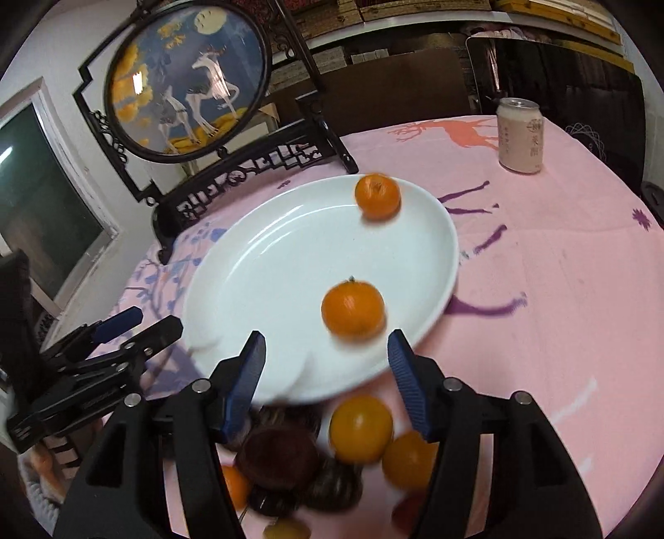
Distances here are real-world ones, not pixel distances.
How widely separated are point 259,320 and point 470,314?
0.570 feet

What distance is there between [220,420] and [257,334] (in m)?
0.051

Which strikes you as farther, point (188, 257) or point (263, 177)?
point (263, 177)

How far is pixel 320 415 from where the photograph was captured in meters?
0.149

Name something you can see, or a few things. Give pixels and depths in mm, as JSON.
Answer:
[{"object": "round deer painting", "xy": [186, 82], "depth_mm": 280}, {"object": "pale drink can", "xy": [521, 134], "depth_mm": 201}, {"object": "white plate", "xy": [269, 269], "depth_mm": 264}]

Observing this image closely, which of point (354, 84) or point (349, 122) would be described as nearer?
point (354, 84)

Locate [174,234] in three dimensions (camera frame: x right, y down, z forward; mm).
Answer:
(-317, -74, 452)

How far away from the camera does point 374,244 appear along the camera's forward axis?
0.235 meters

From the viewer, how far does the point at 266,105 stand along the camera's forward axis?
956mm

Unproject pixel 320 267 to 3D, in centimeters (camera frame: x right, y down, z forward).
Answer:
(-0.8, -0.3, 24.0)

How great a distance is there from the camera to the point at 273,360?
18.5 cm

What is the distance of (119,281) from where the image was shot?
0.967m

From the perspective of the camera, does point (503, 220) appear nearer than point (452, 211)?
Yes

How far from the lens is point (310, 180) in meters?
0.396

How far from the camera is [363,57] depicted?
30.60 inches

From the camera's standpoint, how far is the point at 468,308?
0.163 m

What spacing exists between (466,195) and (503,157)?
0.100 m

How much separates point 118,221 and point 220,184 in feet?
3.391
